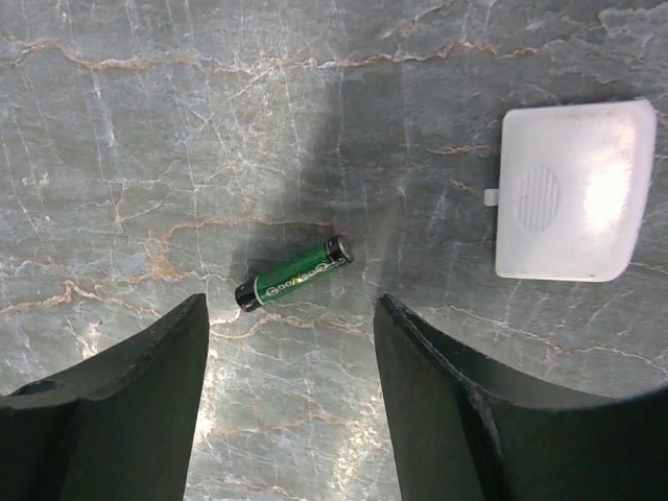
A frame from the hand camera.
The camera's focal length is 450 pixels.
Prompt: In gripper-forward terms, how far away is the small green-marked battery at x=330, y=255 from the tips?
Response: 0.008 meters

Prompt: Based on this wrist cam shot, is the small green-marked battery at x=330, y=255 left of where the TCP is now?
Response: no

